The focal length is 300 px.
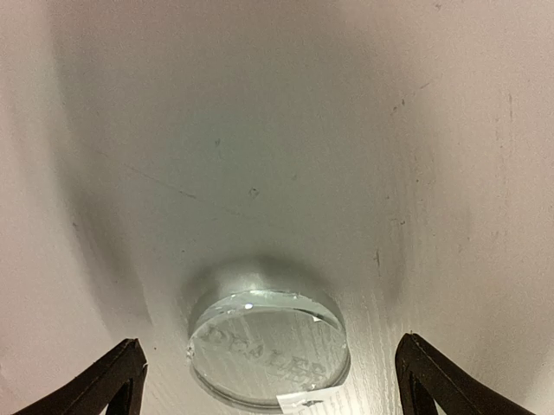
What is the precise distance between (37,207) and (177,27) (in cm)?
9.0

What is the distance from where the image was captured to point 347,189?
0.297 feet

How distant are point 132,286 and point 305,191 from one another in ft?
0.245

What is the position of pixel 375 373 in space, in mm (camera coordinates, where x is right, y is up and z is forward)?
(47, -74, 113)

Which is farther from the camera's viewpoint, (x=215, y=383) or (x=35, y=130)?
(x=215, y=383)

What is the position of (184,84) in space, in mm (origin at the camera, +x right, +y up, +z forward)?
(-26, 38, 83)

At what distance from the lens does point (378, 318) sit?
0.104m

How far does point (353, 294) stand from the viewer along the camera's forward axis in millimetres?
101

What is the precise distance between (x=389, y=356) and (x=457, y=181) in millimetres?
77

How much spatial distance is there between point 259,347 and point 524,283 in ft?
0.401

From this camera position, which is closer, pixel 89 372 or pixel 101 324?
pixel 89 372

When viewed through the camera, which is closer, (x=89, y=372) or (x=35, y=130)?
(x=89, y=372)

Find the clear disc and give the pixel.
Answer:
[268,351]

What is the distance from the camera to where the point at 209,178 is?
91 millimetres

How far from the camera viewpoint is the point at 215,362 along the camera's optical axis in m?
0.113

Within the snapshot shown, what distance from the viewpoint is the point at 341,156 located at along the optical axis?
8.7cm

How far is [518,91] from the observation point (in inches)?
3.01

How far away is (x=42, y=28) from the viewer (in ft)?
0.249
